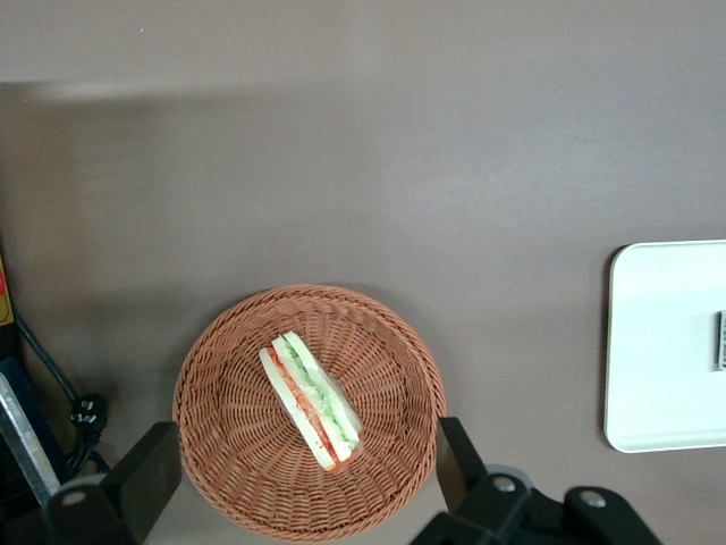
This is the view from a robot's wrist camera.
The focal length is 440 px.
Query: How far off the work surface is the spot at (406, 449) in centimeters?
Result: 3
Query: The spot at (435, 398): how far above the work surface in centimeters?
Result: 6
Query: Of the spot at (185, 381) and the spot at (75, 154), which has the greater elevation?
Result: spot at (185, 381)
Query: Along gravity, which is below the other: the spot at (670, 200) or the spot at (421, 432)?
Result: spot at (670, 200)
